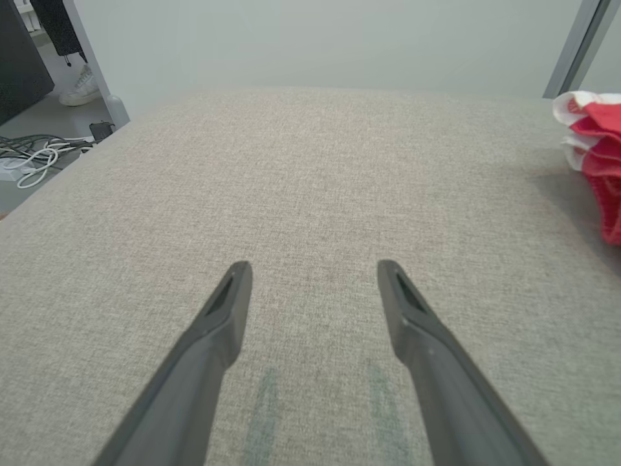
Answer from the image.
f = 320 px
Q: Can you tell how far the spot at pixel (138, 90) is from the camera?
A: 71.7 cm, roughly.
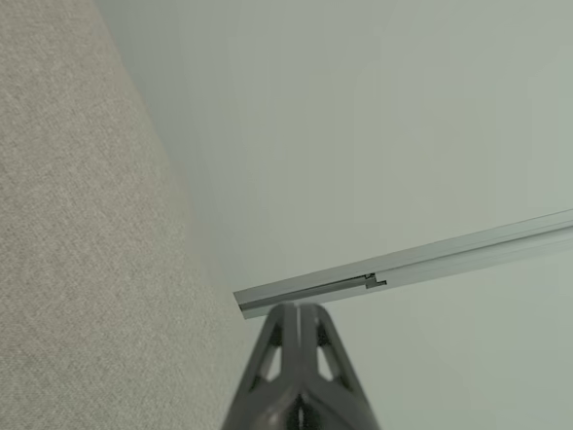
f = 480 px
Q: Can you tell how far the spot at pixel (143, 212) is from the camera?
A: 31.5 cm, roughly.
